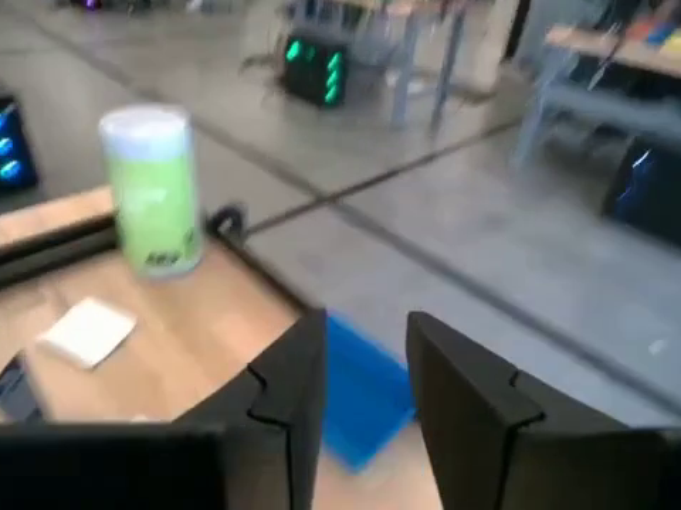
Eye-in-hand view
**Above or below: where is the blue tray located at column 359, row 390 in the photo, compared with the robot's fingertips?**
below

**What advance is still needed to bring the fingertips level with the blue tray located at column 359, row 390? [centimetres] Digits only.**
33.9

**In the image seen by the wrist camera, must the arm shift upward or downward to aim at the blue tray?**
down

